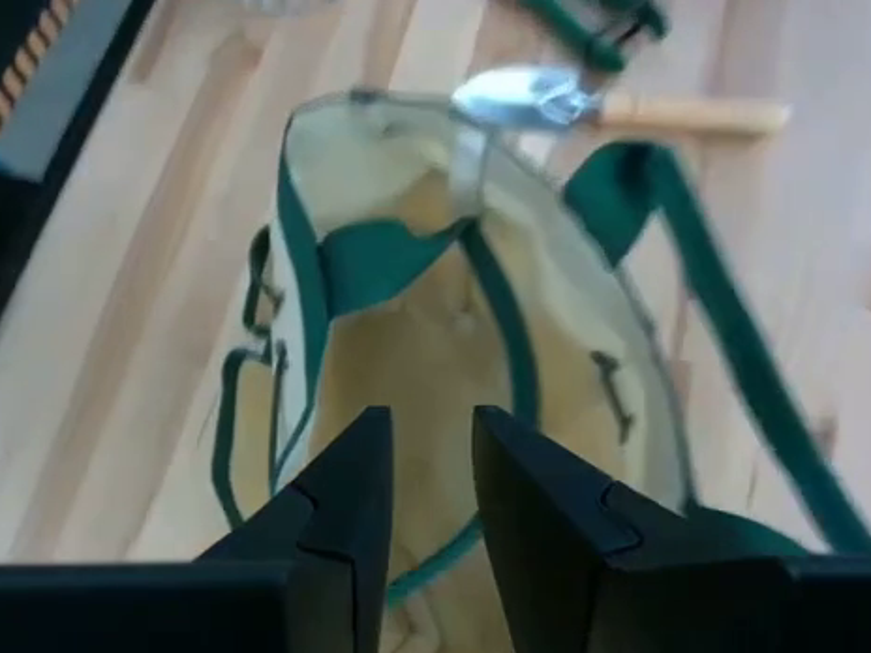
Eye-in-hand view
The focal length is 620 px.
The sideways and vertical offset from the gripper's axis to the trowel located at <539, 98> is 7.6 centimeters to the right and 6.0 centimeters up.
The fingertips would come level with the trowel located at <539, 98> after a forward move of 27.5 centimeters.
